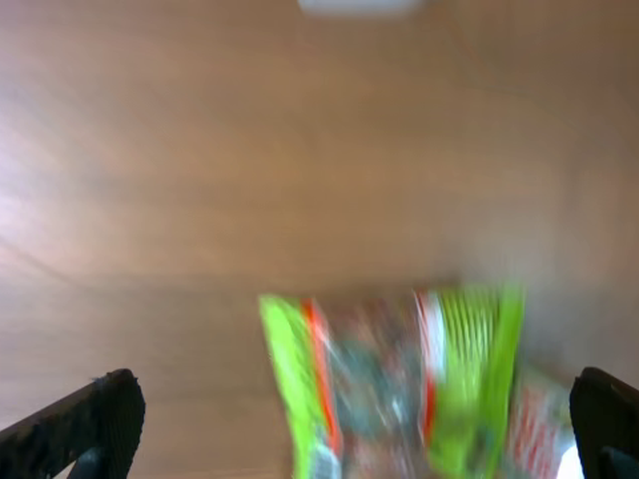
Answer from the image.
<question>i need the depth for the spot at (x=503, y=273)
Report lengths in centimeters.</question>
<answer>About 32.6 cm from the camera.</answer>
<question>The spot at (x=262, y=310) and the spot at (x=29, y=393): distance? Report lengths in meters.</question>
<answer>Estimated: 0.143 m.</answer>
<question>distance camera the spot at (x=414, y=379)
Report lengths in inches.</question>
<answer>That's 11.8 in.</answer>
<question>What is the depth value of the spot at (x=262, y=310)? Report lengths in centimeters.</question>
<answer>The camera is 29.4 cm from the spot at (x=262, y=310).</answer>
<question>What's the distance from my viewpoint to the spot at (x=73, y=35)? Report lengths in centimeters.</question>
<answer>Its depth is about 27.6 cm.</answer>
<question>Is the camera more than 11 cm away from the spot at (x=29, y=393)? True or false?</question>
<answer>True.</answer>
